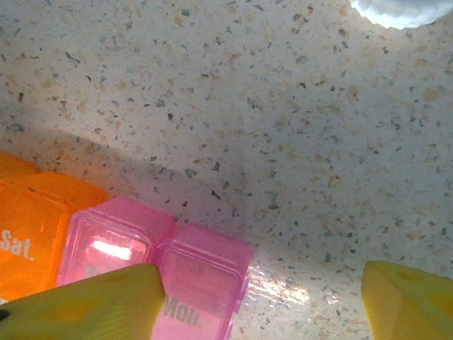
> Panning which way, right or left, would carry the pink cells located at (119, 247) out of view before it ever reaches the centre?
Right.
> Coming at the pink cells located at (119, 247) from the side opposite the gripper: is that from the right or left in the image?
Left.
